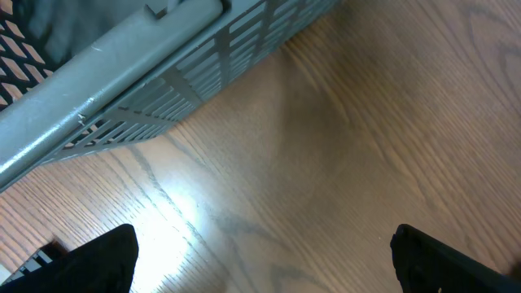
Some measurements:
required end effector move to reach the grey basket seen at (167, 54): Left: 4.0 cm; up: 5.8 cm; forward: 4.8 cm
